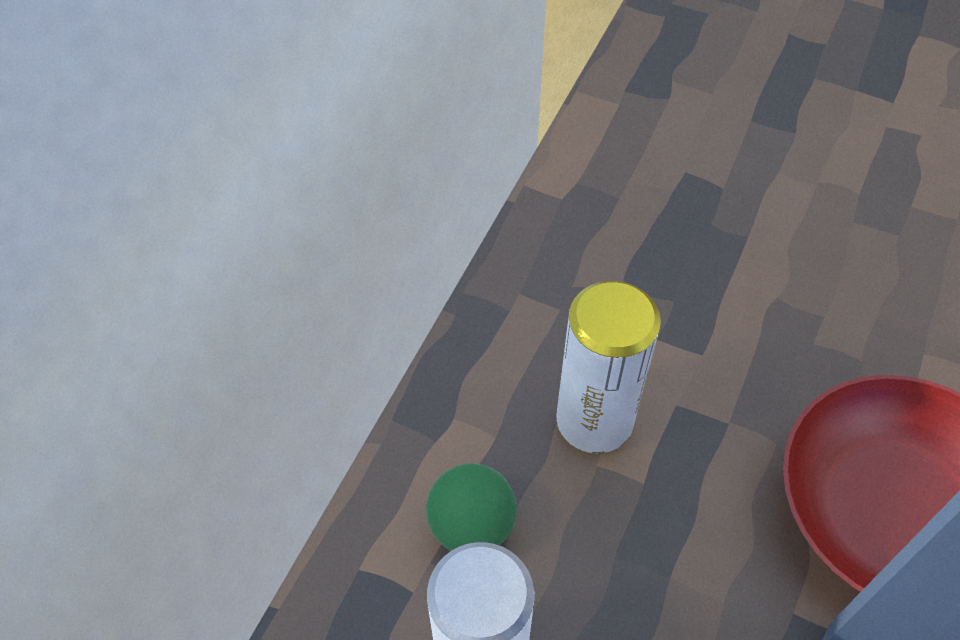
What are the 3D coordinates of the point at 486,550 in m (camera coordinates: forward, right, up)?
(0.503, 0.003, -0.115)

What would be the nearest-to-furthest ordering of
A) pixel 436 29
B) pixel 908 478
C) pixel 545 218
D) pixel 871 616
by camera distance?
pixel 871 616
pixel 908 478
pixel 545 218
pixel 436 29

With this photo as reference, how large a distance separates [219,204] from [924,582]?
1.898 ft

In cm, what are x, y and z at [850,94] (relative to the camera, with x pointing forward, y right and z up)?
(86.3, 31.9, 19.4)

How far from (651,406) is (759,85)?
0.34 m

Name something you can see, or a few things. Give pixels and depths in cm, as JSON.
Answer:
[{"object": "bowl", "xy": [872, 469], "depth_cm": 66.7}]

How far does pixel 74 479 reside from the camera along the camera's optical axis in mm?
758

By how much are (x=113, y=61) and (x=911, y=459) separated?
0.58 metres

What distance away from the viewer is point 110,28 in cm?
61.6

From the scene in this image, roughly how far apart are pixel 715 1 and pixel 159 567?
741 mm

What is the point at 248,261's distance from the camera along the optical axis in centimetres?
89.0

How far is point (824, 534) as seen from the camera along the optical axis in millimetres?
634

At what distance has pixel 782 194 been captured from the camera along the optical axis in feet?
2.63

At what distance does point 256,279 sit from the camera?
916 mm

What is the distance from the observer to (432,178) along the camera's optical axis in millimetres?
1261

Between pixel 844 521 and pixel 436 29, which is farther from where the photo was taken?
pixel 436 29

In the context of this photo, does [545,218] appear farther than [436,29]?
No

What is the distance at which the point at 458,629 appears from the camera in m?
0.48
